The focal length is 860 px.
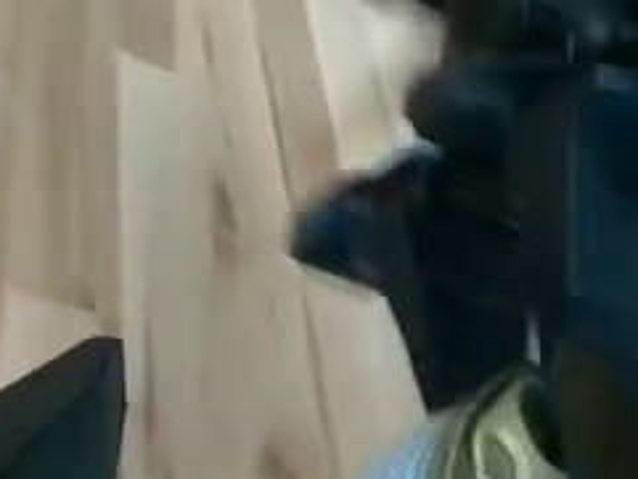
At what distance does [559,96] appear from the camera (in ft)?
0.56

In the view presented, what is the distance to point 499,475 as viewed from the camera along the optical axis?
0.14 metres

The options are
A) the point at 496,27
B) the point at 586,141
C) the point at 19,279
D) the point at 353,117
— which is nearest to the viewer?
the point at 586,141

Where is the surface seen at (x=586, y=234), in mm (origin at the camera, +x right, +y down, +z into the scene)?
(51, -1, 168)

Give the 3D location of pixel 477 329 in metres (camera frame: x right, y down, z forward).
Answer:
(0.038, 0.022, 0.210)

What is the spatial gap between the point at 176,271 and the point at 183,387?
0.05m

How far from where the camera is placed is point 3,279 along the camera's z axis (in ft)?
0.93

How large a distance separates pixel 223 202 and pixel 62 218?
85 millimetres

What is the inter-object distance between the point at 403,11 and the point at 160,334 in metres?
0.40

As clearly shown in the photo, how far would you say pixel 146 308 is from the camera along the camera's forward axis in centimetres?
31.8

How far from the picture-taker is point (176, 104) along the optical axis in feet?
1.30

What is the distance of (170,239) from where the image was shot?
13.63 inches

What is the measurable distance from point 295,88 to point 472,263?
27.5 centimetres

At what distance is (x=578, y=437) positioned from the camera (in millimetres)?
101

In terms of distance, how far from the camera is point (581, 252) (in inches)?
6.55

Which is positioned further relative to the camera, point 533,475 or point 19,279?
point 19,279

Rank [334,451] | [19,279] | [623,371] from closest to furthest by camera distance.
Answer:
[623,371] → [19,279] → [334,451]

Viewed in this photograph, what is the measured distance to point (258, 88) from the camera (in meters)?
0.45

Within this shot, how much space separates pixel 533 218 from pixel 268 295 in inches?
8.07

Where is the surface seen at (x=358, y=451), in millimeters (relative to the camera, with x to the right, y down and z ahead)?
(16, 86, 349)

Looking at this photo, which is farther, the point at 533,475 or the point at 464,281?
the point at 464,281

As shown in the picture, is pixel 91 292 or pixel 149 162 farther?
pixel 149 162

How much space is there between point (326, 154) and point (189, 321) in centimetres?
16.1
